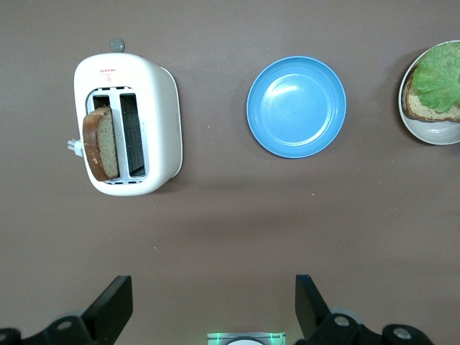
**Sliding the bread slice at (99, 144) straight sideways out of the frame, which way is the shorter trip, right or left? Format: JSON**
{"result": "left"}

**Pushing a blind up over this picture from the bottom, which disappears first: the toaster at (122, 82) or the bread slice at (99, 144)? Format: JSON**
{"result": "the bread slice"}

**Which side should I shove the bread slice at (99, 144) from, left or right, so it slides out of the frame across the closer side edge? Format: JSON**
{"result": "right"}

